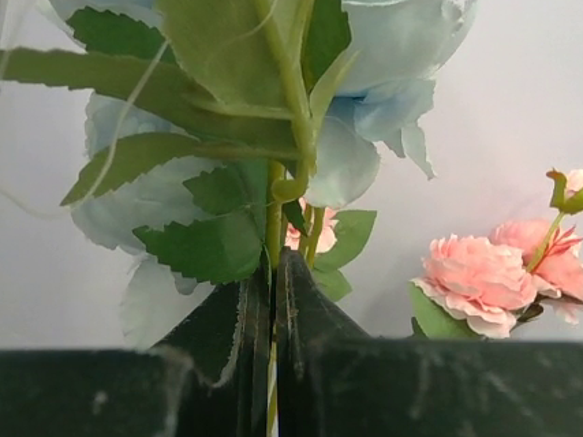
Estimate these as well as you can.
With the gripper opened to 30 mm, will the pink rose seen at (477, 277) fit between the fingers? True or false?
False.
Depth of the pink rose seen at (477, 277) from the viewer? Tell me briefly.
312 mm, roughly.
